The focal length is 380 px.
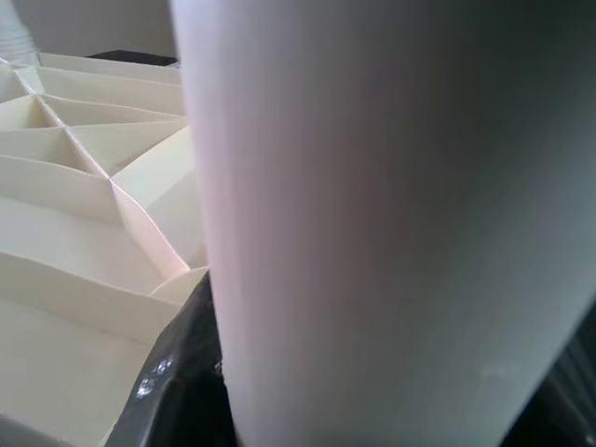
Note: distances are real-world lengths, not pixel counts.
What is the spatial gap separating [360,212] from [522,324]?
0.102 feet

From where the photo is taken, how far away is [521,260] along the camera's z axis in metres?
0.049

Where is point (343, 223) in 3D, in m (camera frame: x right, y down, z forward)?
(0.006, 0.001, 0.048)

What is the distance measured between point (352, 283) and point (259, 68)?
30 mm

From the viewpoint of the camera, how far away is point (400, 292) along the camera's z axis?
0.167 feet

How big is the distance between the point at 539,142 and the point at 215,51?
40mm

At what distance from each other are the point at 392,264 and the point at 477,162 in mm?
16

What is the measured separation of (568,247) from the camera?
1.94 inches

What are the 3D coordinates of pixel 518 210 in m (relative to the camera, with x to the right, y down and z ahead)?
(0.027, -0.001, 0.046)

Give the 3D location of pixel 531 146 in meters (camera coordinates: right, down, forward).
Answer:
(0.026, -0.008, 0.042)

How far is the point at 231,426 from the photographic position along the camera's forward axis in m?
0.062

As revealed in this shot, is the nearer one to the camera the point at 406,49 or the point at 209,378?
the point at 406,49

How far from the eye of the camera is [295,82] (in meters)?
0.044

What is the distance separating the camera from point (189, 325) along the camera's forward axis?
0.210 feet

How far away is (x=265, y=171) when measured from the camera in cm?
4.9

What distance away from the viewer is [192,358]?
6.0 centimetres

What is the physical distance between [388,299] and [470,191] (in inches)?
0.70

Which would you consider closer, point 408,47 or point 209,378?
point 408,47

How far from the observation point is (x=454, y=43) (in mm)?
38
